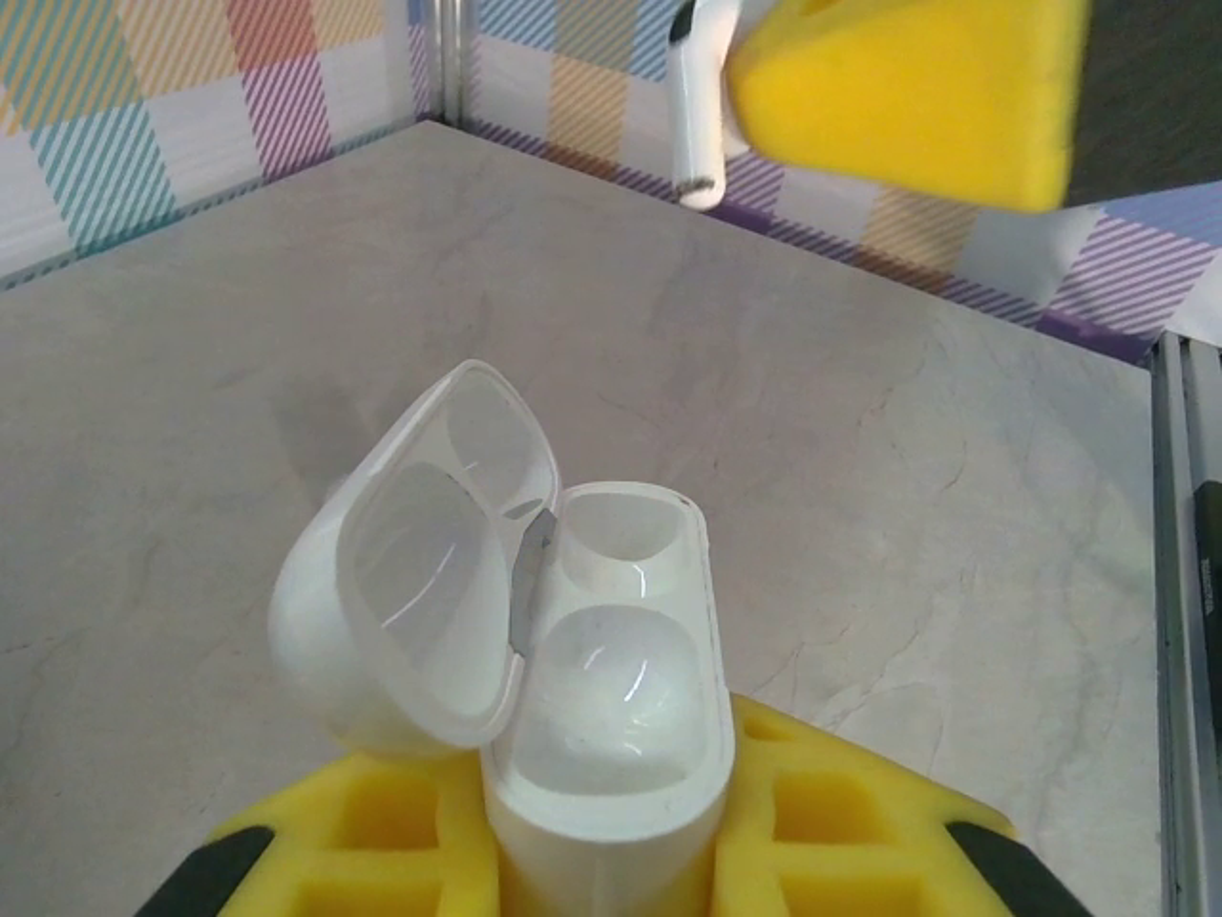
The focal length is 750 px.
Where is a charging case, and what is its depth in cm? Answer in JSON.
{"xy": [464, 602], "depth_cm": 6.7}
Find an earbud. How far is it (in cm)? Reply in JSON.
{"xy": [701, 29], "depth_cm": 8.5}
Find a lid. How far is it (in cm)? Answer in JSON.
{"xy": [401, 583], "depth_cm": 6.0}
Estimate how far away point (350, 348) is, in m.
0.485
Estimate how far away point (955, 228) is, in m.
0.665
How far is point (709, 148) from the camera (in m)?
0.083
